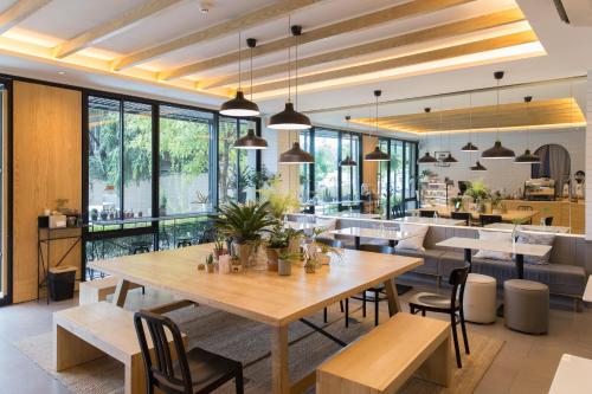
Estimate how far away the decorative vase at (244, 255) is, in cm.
330.5
